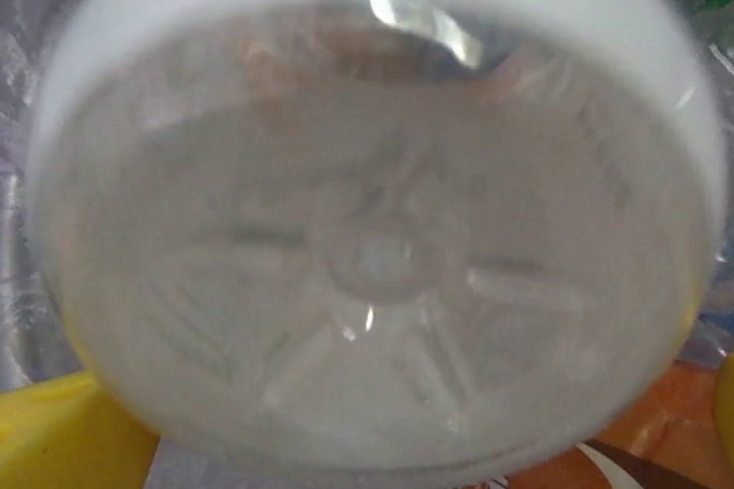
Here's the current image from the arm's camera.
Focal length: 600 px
[request] Does the robot need to move its hand up or down, as its camera sees things, to point at the white bottle near x=376, y=255?
[A] down
[B] up
[reply] B
[request] Work out how far the white bottle near x=376, y=255 is from the camera's viewpoint.
[A] 9.2 cm
[B] 6.2 cm
[C] 13.5 cm
[reply] B
[request] If I wanted my jaws lined up with the white bottle near x=376, y=255, how far would I slide sideways?
[reply] left by 0.7 cm
